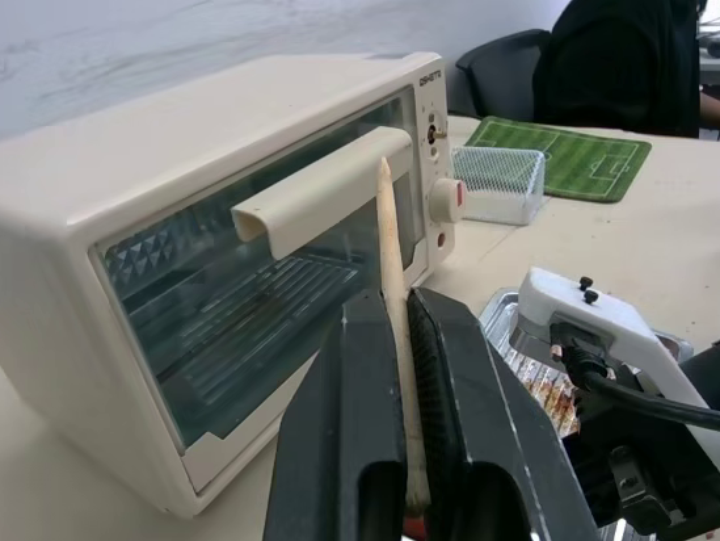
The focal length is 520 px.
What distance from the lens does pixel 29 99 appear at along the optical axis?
0.53 m

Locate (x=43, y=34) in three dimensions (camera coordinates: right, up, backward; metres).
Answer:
(-0.328, 0.245, -0.528)

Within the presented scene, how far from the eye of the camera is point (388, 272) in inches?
4.23

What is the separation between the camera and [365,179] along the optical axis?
29.9 centimetres

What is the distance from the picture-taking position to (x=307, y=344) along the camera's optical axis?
0.35 m

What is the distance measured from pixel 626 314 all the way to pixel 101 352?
8.48 inches

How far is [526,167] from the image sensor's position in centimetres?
58.0

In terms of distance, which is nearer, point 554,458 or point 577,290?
point 554,458

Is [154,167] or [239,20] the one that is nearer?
[154,167]

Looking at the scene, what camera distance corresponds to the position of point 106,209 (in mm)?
215

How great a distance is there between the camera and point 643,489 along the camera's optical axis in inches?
7.18

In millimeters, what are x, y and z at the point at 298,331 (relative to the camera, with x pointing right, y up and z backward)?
(-42, -41, -347)

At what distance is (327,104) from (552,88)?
768 millimetres

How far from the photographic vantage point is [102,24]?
0.57m

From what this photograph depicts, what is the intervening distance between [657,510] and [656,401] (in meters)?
0.06

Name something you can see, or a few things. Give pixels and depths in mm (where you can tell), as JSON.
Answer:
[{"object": "green pitch mat", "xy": [571, 156], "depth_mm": 686}, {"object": "clear tub", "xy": [499, 181]}, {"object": "skewer", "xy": [391, 286], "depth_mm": 102}]

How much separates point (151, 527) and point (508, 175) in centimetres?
47.8

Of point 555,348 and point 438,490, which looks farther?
point 555,348
